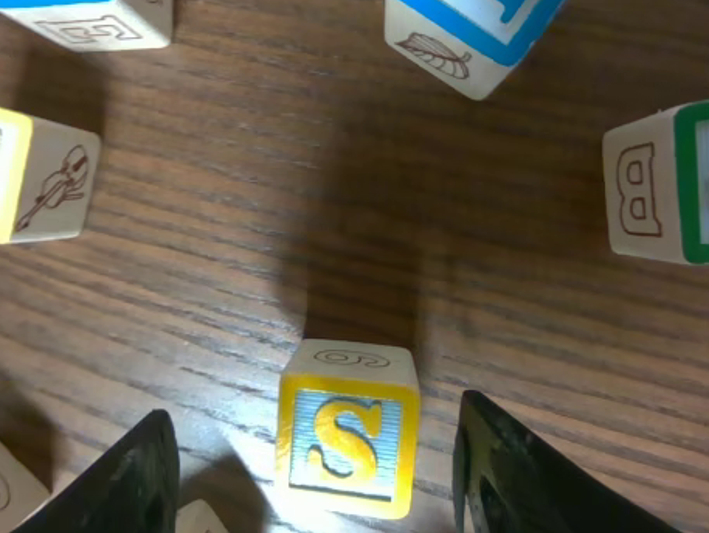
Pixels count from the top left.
Prompt: Tell me if pixel (439, 501) is beyond 68 millimeters from the camera. Return JSON.
Response: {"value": true}

Prompt: Am I right that pixel (145, 151) is closer to the camera than pixel (365, 414), or not? Return JSON.
Response: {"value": false}

Prompt: Can you tell how far pixel (162, 106) is from the camera in millimeters? Return JSON.
Response: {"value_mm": 133}

Prompt: What is the distance between the camera and pixel (481, 330) in millimeters? Return JSON.
Response: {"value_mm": 136}

Prompt: Looking at this photo, what's the depth of pixel (514, 378) in millimeters? Return JSON.
Response: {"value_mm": 137}

Prompt: From where this photo was taken, how far away is pixel (563, 288) in millimeters? Return JSON.
Response: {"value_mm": 134}

